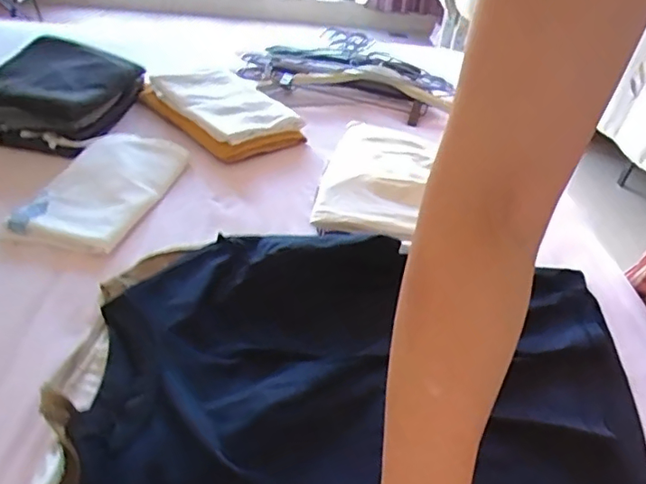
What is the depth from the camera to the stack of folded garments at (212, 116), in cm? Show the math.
Edge pixels: (141, 93), (305, 141)
Actual span parallel to the image plane ≈ 29.0 cm
Span in pixels = √((305 - 141)² + (141 - 93)²) = 171 px
Focal length ≈ 520 px
Distance from the camera = focal length × actual span / span in pixels = 520 × 29.0 / 171 = 88.2 cm
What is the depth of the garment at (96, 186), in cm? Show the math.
Edge pixels: (6, 229), (188, 152)
Actual span parallel to the image plane ≈ 26.2 cm
Span in pixels = √((188 - 6)² + (229 - 152)²) = 198 px
Distance from the camera = focal length × actual span / span in pixels = 520 × 26.2 / 198 = 68.8 cm
